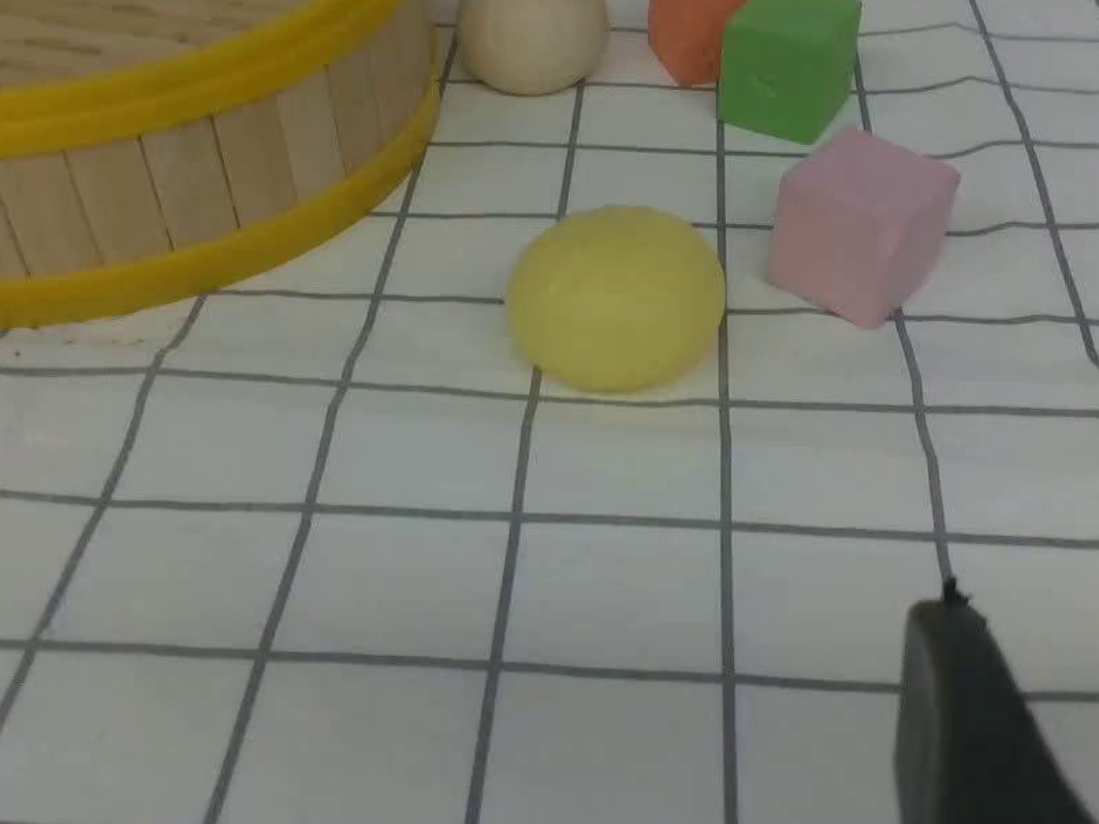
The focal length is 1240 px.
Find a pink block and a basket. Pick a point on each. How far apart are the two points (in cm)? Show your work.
Pink block: pixel (865, 194), depth ≈ 31.7 cm
Basket: pixel (70, 92), depth ≈ 29.8 cm
Difference across the image ≈ 19.6 cm
Depth difference = 31.7 - 29.8 = 1.9 cm
Distance = √(difference across the image² + depth difference²) = √(19.6² + 1.9²) = 19.7 cm
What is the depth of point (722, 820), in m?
0.231
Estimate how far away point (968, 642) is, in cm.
10.1
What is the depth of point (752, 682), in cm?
25.2
